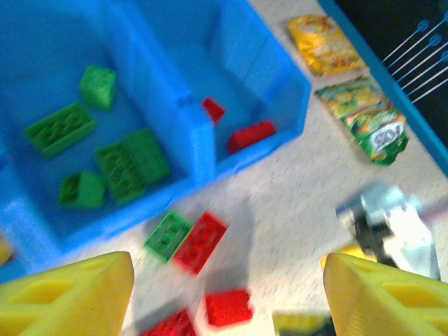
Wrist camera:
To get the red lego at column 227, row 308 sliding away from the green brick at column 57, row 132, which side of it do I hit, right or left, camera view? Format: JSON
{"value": "left"}
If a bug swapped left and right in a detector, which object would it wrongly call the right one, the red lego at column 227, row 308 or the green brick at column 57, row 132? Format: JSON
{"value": "the green brick"}
